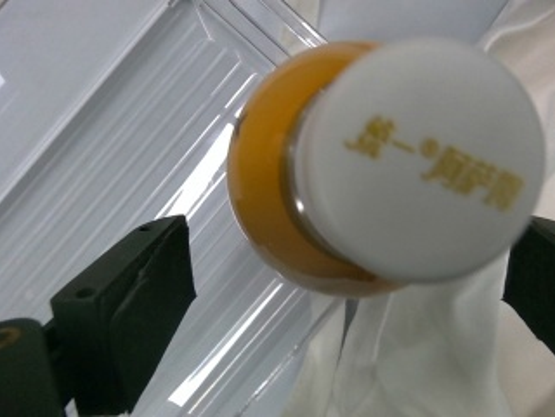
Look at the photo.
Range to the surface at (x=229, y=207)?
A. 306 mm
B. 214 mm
B
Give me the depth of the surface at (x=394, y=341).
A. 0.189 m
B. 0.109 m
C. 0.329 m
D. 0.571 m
A
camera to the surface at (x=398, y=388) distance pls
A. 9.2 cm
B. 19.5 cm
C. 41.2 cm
B
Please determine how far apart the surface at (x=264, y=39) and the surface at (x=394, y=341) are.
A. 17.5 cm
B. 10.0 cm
A
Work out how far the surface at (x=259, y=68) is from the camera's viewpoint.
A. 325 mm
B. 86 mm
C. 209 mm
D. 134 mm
C
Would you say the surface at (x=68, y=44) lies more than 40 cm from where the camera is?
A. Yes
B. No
B
